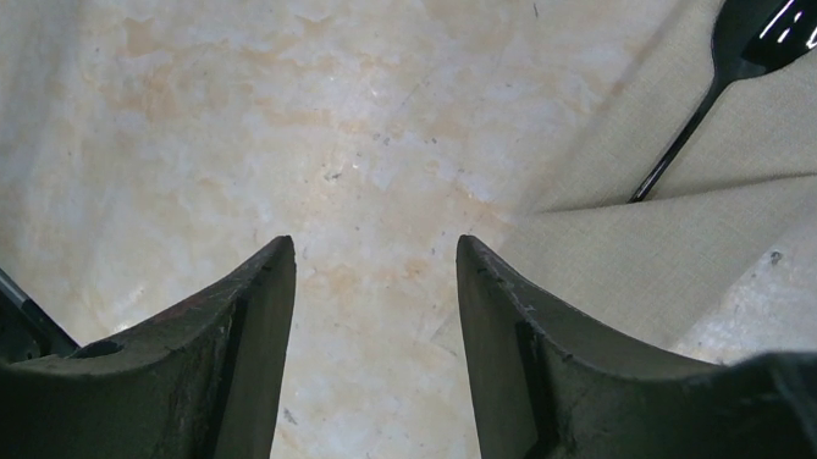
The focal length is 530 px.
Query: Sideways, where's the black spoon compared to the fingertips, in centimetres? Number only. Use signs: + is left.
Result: -16.3
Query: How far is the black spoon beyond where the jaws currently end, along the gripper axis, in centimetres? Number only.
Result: 10.5
